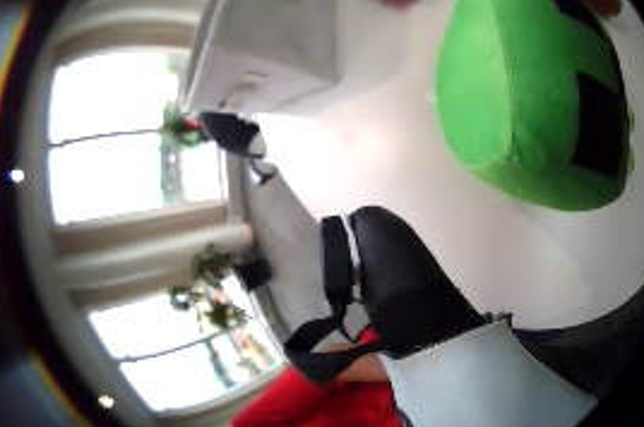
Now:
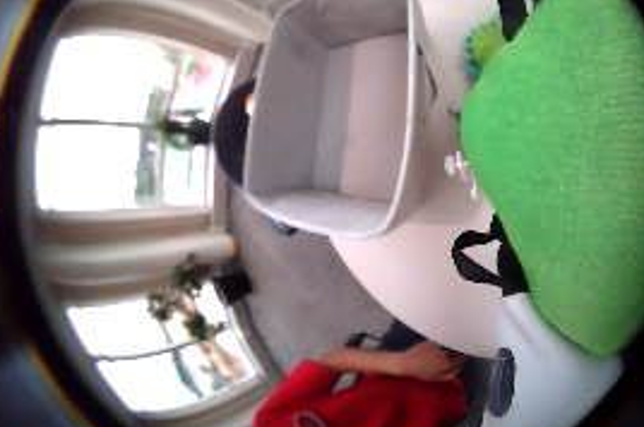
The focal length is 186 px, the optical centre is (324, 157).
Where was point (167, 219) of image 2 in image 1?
[185, 214]
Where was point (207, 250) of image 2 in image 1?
[226, 239]
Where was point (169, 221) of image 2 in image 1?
[188, 216]
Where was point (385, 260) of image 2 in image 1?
[322, 171]
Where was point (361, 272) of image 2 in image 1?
[304, 196]
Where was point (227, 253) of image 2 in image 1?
[245, 240]
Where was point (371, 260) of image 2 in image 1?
[309, 176]
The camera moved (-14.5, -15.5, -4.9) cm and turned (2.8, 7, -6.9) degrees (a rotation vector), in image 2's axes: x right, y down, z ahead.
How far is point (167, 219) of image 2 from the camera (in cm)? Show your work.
Match in image 1: (185, 214)
Lens distortion: too large to triangulate
Estimated depth ~ 154.6 cm
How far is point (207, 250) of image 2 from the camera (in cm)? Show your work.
Match in image 1: (226, 239)
Lens distortion: too large to triangulate
Estimated depth ~ 160.9 cm
